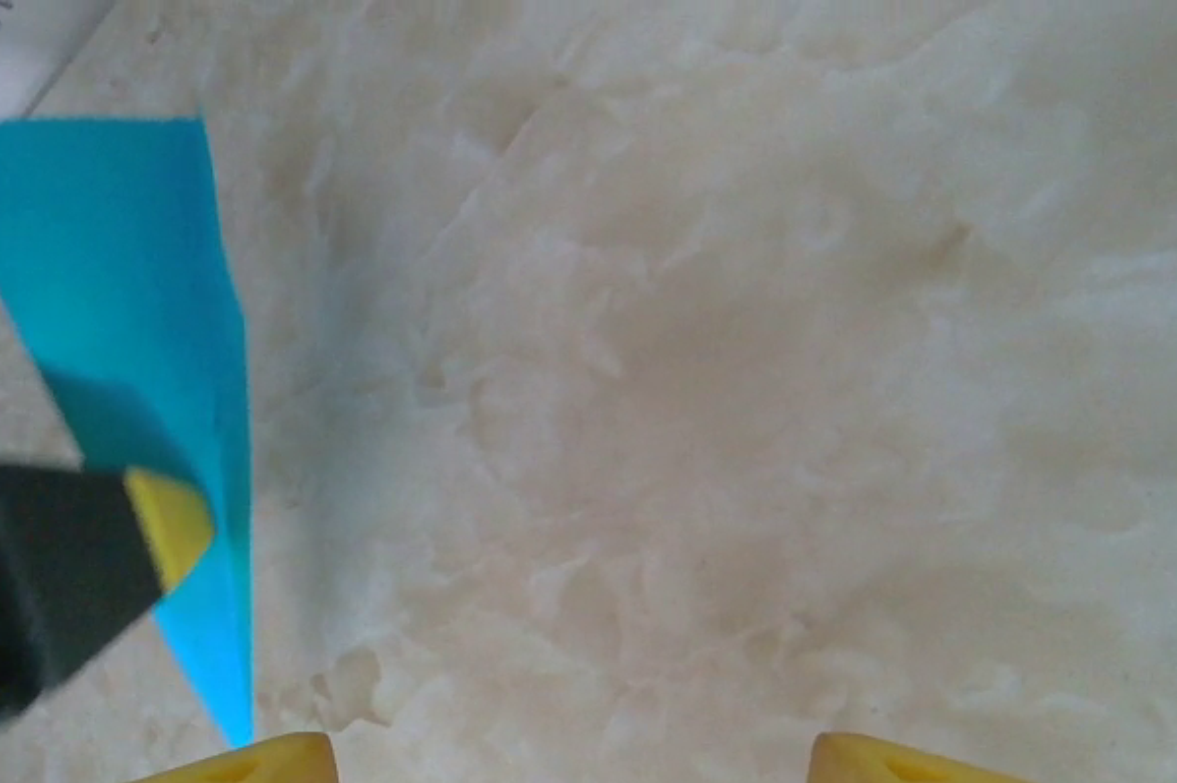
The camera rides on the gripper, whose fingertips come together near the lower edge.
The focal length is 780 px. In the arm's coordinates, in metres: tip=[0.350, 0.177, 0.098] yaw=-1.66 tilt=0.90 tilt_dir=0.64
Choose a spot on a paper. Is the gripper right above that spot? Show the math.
Paper: at (89, 217)
Where the gripper would land: (844, 703)
Error right in the picture ≈ -0.160 m
Error up in the picture ≈ 0.125 m
Picture right, in the arm's axes = (cos(yaw), sin(yaw)) = (cos(-1.66), sin(-1.66)) = (-0.089, -0.996)
Picture up, in the arm's axes = (-sin(yaw), cos(yaw)) = (0.996, -0.089)
Move = error right · picture right + error up · picture up = -0.160 · (-0.089, -0.996) + 0.125 · (0.996, -0.089) = (0.139, 0.148) m
Target = tip + move = (0.350, 0.177) + (0.139, 0.148) = (0.489, 0.325) m
Length of the move = √(0.139² + 0.148²) = 0.203 m
Lined up (within 0.02 m)? 0.203 ≥ 0.02, so no
